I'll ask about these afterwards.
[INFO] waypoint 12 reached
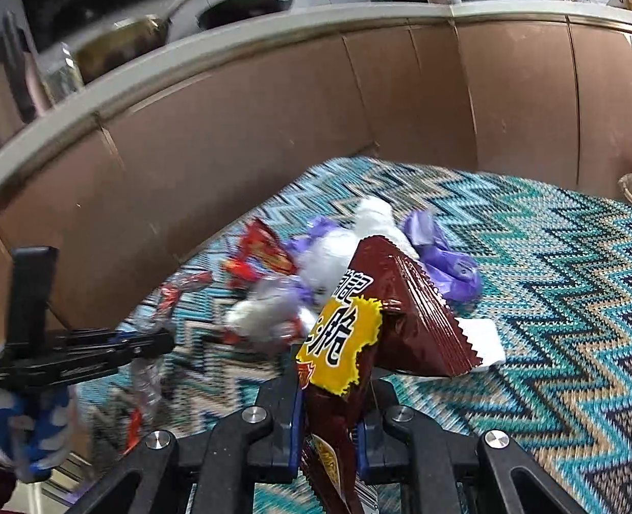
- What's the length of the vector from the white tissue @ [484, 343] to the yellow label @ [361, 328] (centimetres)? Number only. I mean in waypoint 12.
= 14.1
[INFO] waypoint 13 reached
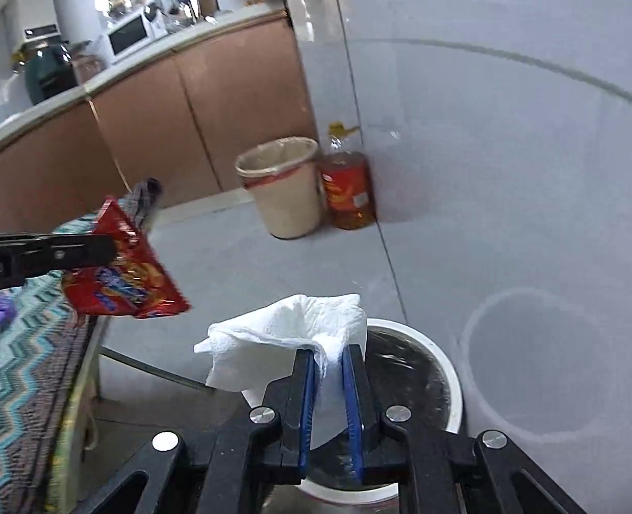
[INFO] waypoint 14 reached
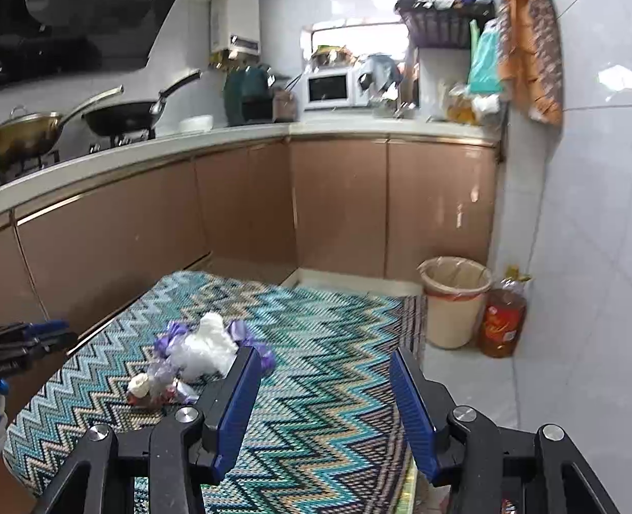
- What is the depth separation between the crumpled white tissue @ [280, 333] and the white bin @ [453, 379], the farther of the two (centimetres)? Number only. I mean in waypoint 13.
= 20.3
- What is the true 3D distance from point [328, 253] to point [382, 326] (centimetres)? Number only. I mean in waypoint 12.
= 15.4
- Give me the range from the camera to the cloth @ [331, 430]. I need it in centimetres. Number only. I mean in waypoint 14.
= 33.1
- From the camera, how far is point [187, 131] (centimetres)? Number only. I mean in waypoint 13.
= 113.3
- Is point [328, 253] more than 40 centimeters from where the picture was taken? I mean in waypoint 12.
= no
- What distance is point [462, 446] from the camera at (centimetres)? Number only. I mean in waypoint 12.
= 6.1
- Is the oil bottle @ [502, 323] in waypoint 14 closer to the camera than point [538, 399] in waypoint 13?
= no
